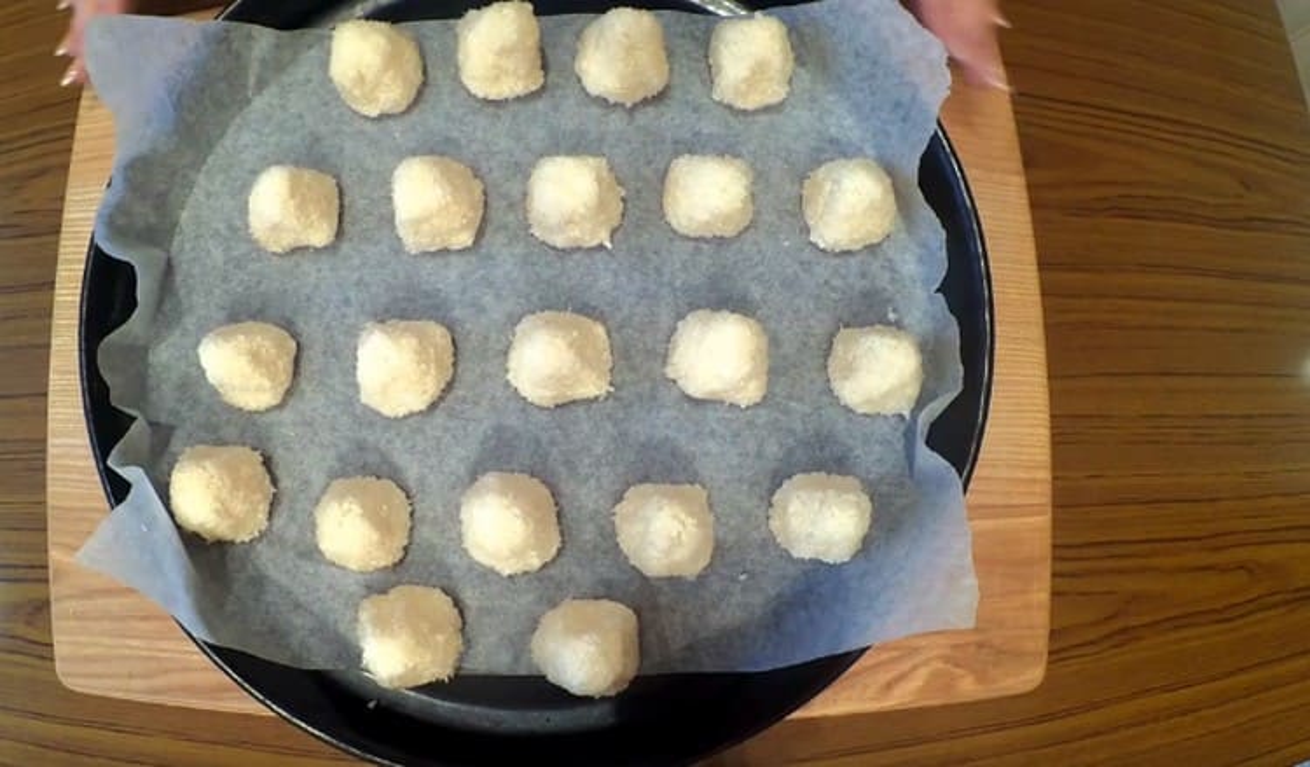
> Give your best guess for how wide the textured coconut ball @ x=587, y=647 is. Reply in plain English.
Probably around 0.036 metres.
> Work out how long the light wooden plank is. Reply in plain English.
It measures roughly 0.355 metres.
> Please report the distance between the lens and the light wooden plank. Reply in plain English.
It's roughly 0.591 metres from the lens.
